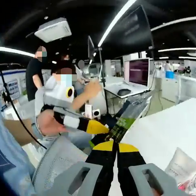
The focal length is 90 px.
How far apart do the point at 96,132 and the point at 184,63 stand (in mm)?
5921

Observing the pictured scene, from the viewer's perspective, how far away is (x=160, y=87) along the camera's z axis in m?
2.832

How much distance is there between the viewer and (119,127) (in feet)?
0.427

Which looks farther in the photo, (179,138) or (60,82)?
(179,138)

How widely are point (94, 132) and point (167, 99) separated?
310.7cm

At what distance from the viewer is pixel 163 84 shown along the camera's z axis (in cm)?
230.2

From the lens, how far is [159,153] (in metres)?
0.208

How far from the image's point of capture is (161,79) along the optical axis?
241.5 cm

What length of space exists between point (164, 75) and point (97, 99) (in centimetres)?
244.8

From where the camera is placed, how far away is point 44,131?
18.8 centimetres

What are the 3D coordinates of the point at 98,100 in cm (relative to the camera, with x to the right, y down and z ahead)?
(0.4, 5.5, 178.4)

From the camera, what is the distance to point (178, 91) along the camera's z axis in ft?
2.735

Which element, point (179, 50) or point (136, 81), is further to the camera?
point (179, 50)

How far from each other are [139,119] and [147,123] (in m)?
0.055

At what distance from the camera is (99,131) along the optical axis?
16.3cm

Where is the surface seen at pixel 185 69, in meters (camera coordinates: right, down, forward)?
(4.864, -1.777, 2.849)

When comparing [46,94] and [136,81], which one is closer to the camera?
[46,94]
